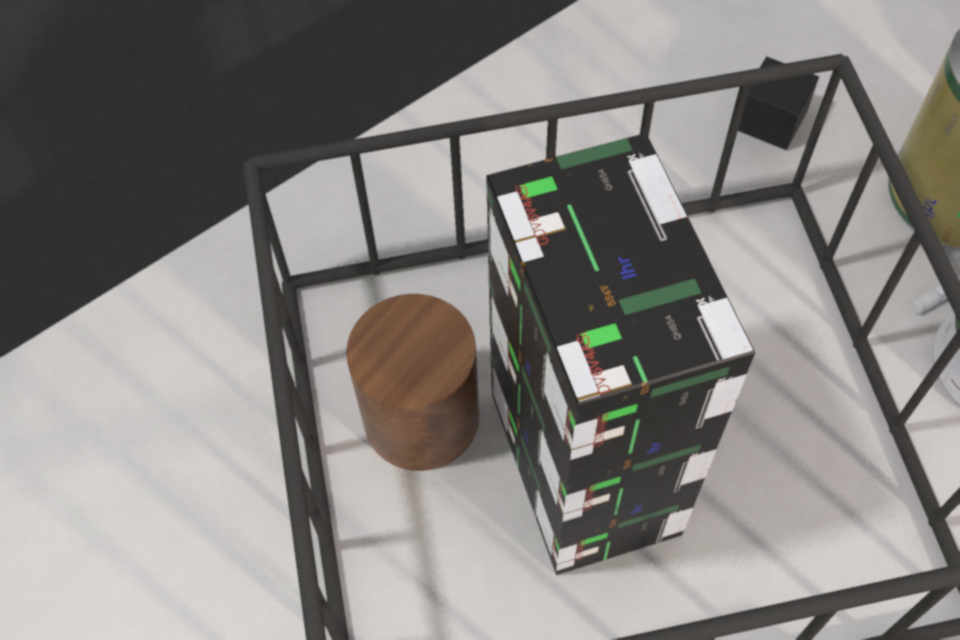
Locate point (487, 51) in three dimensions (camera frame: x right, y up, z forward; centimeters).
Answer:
(0.6, 22.6, 96.3)

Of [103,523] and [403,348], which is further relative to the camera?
[103,523]

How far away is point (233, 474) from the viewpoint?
1.833ft

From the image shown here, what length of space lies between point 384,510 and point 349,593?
0.043 m

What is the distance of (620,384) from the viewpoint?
374 millimetres

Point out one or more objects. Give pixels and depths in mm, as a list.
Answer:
- box (607, 348): 381 mm

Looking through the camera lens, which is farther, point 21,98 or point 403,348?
point 21,98

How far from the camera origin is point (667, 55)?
27.06 inches

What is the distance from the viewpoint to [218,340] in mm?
596

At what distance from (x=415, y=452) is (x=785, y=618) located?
194mm

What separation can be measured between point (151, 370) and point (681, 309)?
31.1 centimetres

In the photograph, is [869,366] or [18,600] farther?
[869,366]

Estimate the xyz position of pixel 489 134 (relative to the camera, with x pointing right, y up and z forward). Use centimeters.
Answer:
(0.5, 10.7, 66.0)

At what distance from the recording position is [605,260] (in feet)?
1.307

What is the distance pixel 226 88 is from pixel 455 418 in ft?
1.230

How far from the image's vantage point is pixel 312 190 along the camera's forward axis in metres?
0.643

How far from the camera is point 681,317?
1.268 feet

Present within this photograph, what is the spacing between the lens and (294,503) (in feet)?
1.424
